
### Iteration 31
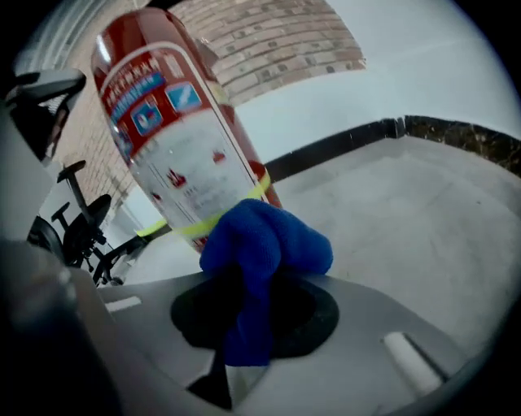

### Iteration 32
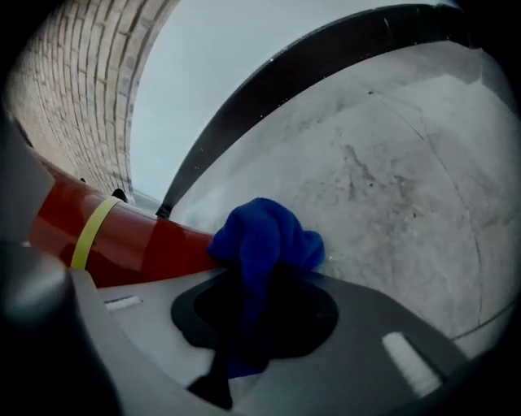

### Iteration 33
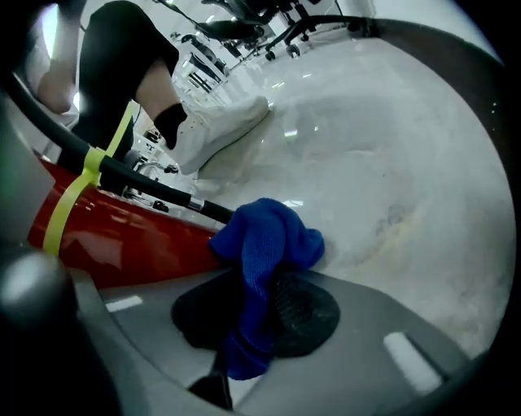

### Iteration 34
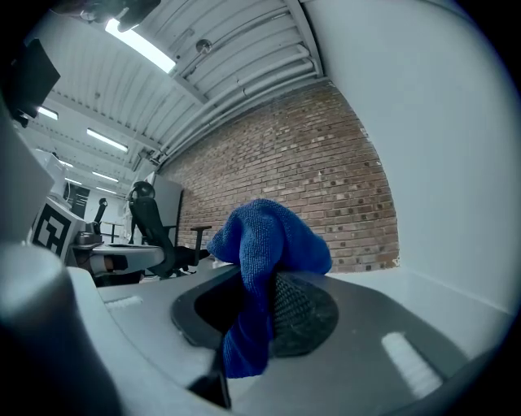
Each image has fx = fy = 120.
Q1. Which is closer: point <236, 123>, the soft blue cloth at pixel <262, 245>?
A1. The soft blue cloth at pixel <262, 245>.

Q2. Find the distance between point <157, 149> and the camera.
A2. 2.381 m.

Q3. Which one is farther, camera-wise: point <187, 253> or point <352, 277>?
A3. Point <187, 253>.

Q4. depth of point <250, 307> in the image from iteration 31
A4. 0.082 m.

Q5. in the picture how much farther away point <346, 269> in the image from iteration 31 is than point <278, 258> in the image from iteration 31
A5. 0.052 m.

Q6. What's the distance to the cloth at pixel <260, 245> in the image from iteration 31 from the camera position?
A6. 0.082 m.

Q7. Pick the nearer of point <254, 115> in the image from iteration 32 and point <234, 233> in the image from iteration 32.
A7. Point <234, 233> in the image from iteration 32.

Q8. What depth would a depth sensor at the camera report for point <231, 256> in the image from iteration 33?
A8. 0.096 m.

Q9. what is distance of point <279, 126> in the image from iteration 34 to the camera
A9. 1.228 m.

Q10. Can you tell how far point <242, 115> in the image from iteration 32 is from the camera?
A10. 0.260 m.

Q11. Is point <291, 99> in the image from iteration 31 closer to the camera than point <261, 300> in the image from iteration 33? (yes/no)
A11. No.

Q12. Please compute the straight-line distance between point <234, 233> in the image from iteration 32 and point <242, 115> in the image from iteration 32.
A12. 0.290 m.

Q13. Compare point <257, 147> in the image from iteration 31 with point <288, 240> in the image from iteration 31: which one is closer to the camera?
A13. Point <288, 240> in the image from iteration 31.

